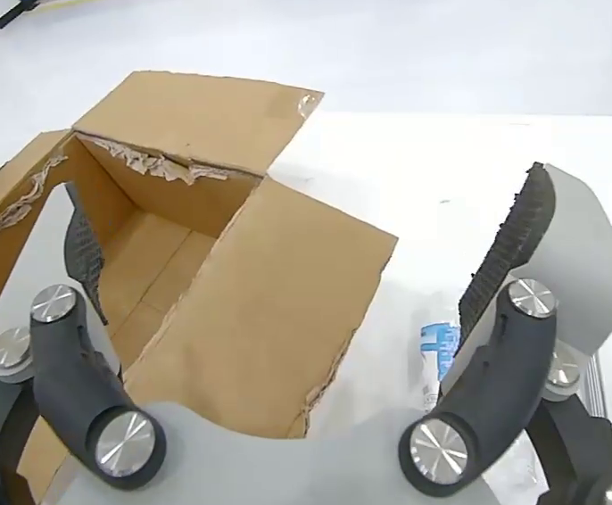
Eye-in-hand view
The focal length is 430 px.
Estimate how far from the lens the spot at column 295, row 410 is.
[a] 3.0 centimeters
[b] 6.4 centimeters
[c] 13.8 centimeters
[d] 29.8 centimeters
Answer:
[d] 29.8 centimeters
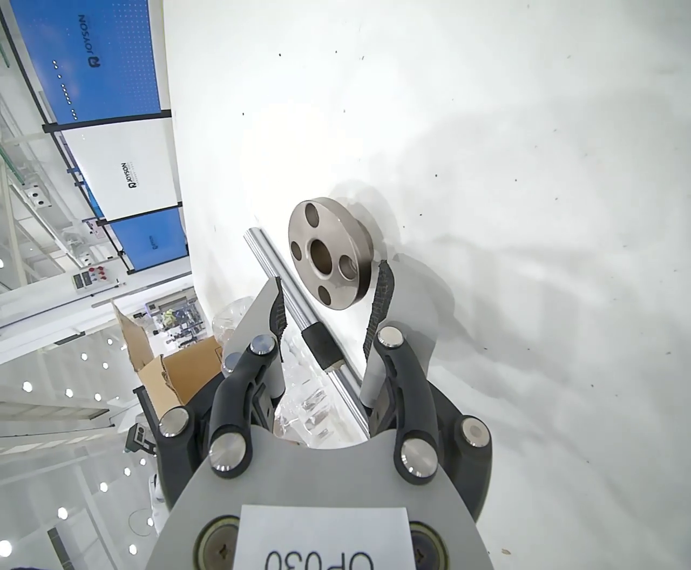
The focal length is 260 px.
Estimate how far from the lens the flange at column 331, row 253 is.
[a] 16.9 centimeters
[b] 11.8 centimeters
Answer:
[b] 11.8 centimeters
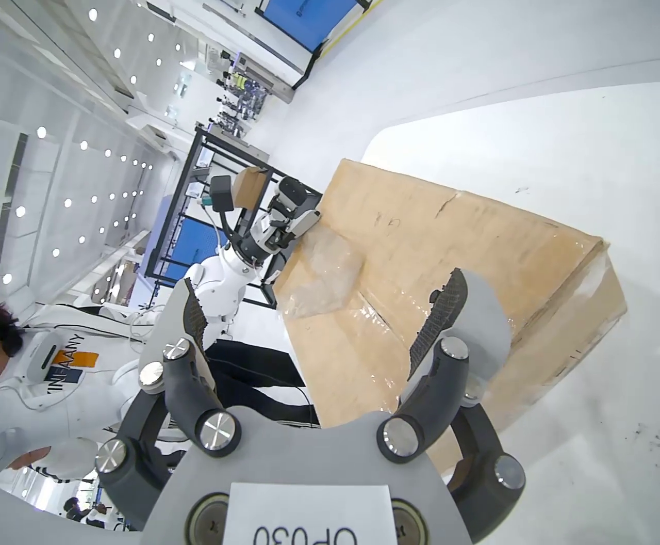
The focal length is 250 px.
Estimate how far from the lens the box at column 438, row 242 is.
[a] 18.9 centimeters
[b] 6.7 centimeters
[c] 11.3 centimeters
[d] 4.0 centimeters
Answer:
[a] 18.9 centimeters
